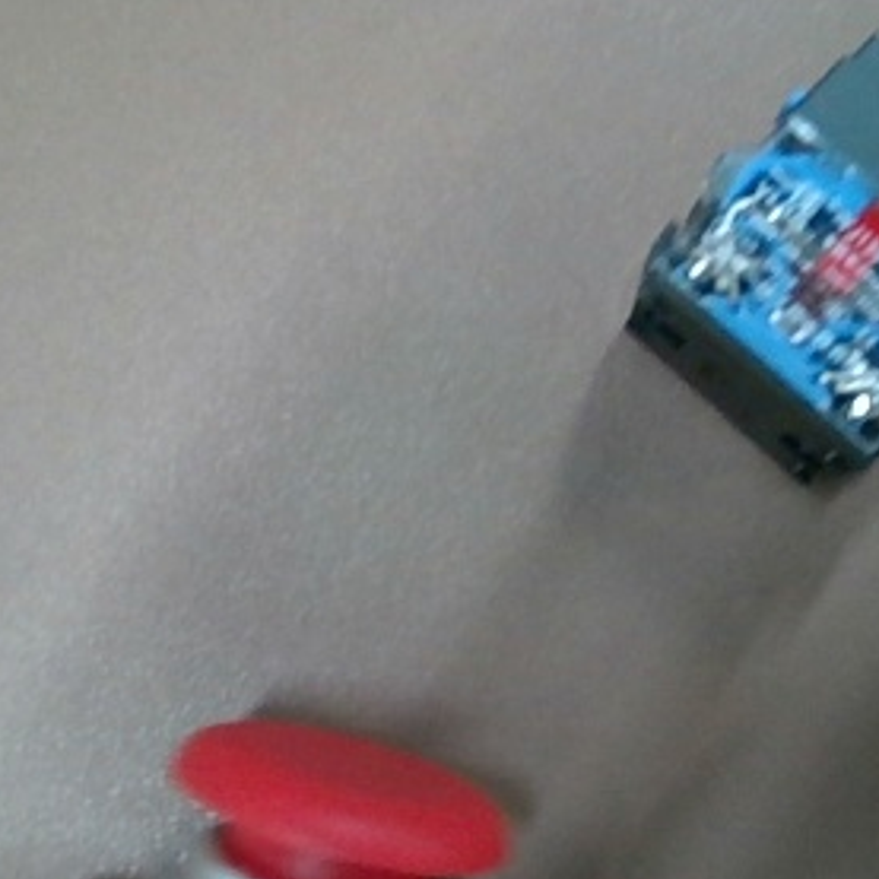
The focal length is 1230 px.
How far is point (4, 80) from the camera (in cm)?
16.7
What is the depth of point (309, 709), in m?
0.157
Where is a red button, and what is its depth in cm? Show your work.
Location: (347, 820)
Edge pixels: (174, 772), (502, 861)
Span in the image = √((502 − 174)² + (861 − 772)²) = 340 px
True span ≈ 3.6 cm
Depth = focal length × true span ÷ span in the image = 1230 × 3.6 ÷ 340 = 13.0 cm
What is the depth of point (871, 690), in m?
0.157
